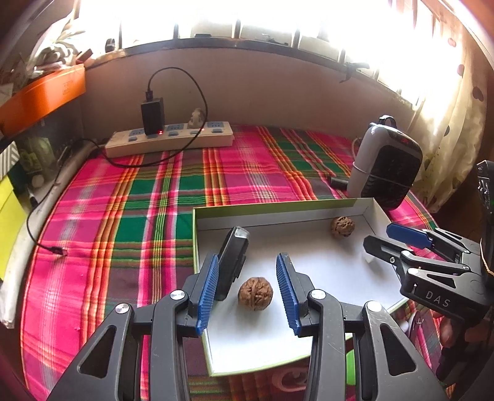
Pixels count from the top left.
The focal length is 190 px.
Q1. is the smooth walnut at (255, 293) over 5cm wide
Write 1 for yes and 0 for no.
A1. 0

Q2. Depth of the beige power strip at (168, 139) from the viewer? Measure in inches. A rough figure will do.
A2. About 12in from the camera.

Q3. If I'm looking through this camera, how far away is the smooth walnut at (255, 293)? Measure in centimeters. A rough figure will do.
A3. Roughly 14cm.

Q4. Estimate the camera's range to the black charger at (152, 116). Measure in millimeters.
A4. Estimated at 287mm.

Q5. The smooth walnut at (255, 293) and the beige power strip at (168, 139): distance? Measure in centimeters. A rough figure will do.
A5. Looks like 30cm.

